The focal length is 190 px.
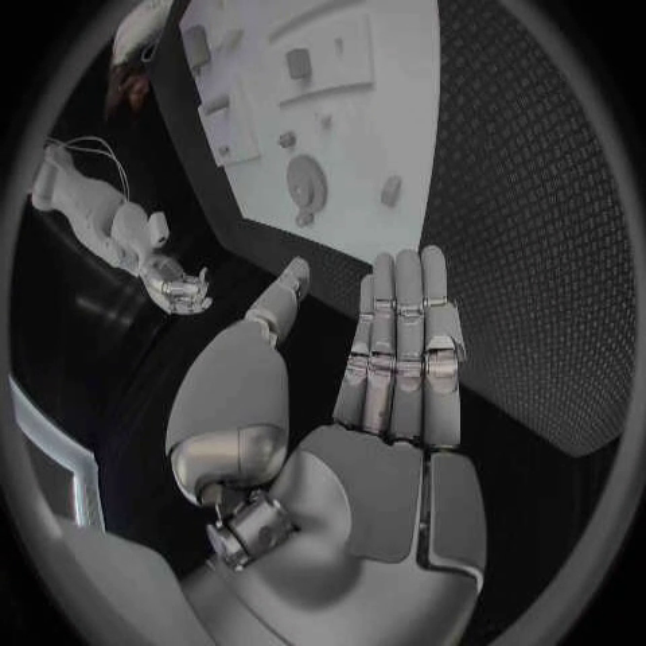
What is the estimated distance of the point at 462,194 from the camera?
0.370ft

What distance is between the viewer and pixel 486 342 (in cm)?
17.4

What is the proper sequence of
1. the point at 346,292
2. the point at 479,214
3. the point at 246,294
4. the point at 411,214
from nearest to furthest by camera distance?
the point at 479,214
the point at 411,214
the point at 346,292
the point at 246,294

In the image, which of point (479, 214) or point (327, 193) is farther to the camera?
point (327, 193)

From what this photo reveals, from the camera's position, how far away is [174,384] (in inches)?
30.84

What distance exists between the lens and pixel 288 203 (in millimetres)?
252

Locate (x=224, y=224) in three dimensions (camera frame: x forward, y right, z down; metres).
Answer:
(0.468, -0.311, -0.239)

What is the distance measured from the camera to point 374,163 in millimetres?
144

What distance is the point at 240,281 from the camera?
1.06m

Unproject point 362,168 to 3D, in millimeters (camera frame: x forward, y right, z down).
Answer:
(154, 36, -123)

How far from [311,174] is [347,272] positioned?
12.9cm

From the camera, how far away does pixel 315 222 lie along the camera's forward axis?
0.801 feet

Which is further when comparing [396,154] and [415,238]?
[415,238]

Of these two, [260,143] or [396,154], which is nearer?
[396,154]

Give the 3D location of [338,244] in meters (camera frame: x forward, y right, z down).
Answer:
(0.243, 0.017, -0.087)

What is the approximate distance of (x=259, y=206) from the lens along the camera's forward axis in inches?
11.96

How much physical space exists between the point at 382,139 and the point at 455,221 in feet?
0.29

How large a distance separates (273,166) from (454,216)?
0.761 feet

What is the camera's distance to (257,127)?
0.18 metres

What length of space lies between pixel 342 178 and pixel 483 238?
151 millimetres

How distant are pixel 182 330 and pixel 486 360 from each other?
141.9 centimetres

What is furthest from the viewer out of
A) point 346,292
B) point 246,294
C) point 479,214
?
point 246,294

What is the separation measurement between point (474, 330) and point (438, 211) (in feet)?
0.42
